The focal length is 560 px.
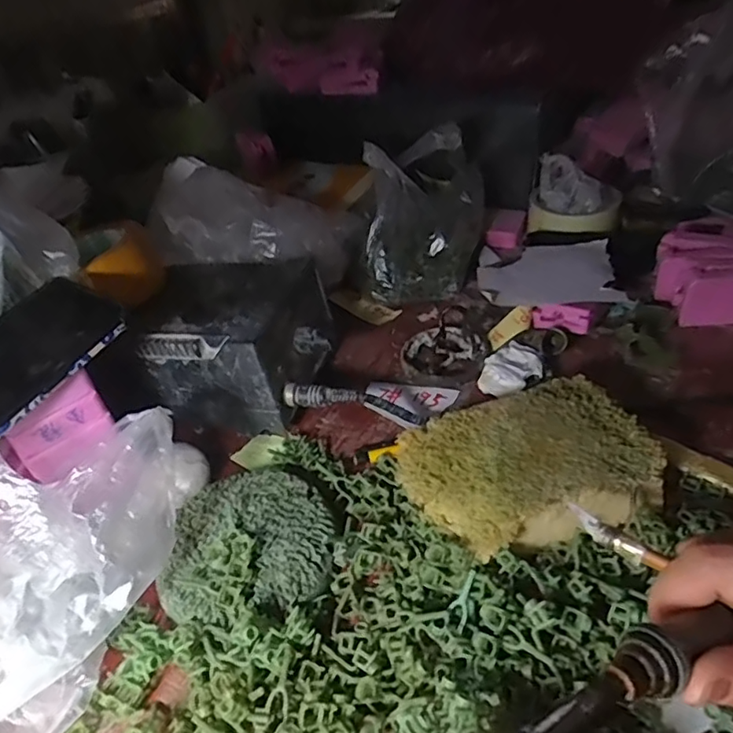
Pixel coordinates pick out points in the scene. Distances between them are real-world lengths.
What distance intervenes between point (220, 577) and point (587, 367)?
31.0 cm

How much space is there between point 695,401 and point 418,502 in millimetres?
224

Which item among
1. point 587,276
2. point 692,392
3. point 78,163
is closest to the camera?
point 692,392

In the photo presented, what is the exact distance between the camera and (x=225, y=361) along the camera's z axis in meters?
0.38

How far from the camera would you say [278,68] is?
2.078 ft

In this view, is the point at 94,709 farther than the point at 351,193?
No

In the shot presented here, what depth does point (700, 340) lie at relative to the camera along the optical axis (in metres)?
0.45

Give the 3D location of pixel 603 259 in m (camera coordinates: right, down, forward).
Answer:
(0.209, -0.094, 0.495)

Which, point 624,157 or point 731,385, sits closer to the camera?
point 731,385

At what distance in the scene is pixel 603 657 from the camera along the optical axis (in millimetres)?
257

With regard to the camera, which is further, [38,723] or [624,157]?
[624,157]

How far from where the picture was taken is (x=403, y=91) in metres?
0.59

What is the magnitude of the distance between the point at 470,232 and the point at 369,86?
20.2 cm

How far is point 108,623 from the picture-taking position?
283 mm

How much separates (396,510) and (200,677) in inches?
5.46

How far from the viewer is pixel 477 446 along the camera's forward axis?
0.34 metres

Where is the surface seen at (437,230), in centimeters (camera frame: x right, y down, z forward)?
(6.5, -12.4, 51.1)

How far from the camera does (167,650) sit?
11.24 inches

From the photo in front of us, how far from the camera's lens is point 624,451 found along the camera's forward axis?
1.058ft

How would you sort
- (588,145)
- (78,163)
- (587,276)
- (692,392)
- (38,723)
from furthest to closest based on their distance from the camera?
1. (78,163)
2. (588,145)
3. (587,276)
4. (692,392)
5. (38,723)

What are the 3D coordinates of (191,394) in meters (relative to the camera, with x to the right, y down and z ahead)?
(-0.127, 0.020, 0.408)

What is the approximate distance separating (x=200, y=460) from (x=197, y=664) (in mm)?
131

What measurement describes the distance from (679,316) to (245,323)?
35.3 cm
